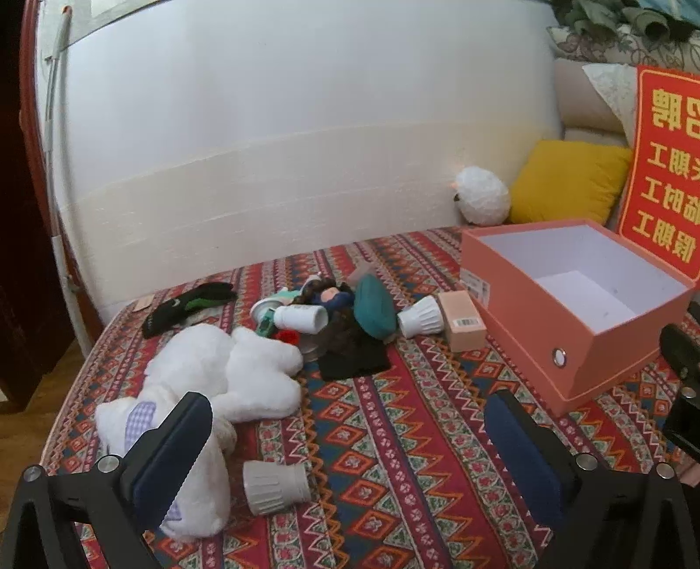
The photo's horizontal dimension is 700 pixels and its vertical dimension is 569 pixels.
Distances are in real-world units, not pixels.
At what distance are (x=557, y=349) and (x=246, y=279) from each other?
654 mm

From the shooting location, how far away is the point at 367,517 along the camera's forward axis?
0.262 m

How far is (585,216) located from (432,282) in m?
0.503

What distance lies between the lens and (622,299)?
47.7 centimetres

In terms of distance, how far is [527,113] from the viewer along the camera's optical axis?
2.728ft

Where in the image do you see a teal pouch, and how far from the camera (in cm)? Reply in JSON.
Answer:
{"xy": [372, 307], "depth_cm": 47.7}

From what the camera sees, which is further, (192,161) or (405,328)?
(192,161)

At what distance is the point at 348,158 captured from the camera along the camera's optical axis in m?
0.810

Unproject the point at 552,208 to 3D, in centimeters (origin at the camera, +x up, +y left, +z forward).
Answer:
(24.3, -57.2, 76.7)

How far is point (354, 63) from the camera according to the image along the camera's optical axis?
0.700 m

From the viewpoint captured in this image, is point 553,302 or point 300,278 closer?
point 553,302

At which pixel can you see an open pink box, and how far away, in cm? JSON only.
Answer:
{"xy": [525, 302], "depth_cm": 38.4}

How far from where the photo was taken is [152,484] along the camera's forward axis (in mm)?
56

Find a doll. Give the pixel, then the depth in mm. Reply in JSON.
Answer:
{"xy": [328, 296], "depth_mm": 520}

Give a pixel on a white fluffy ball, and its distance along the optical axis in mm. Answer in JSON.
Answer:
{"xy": [484, 195], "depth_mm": 835}

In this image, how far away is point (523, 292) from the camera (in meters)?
0.389

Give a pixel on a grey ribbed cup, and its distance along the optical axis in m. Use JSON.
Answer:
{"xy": [276, 488], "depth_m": 0.262}

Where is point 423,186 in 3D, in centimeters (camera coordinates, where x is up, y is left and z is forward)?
(30.9, -21.4, 88.1)

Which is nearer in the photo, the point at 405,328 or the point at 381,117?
the point at 405,328

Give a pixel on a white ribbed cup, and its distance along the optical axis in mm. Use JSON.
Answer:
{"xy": [420, 316], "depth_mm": 475}

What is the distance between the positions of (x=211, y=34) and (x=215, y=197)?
460 millimetres

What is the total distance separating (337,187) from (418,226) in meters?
0.264

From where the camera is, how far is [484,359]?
430mm
